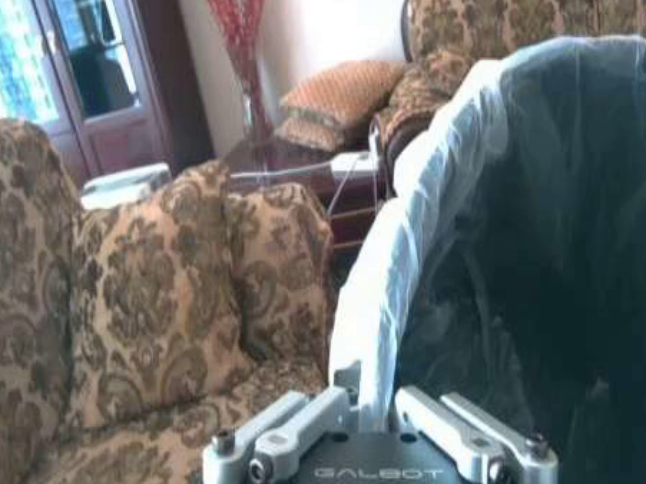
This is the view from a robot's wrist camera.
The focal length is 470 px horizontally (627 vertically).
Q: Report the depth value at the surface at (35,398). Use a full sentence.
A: The distance between the lens and the surface at (35,398) is 1000 millimetres.
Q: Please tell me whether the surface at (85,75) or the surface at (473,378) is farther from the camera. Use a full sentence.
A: Seen from the camera, of the surface at (85,75) and the surface at (473,378) the further one is the surface at (85,75).
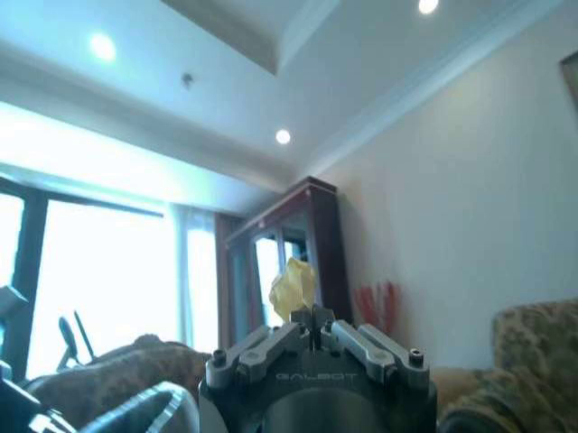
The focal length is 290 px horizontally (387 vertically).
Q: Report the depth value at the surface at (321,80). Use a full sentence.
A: The distance between the lens and the surface at (321,80) is 2413 millimetres.
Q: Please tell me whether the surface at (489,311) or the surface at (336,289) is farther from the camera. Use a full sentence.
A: Seen from the camera, of the surface at (489,311) and the surface at (336,289) the further one is the surface at (336,289).
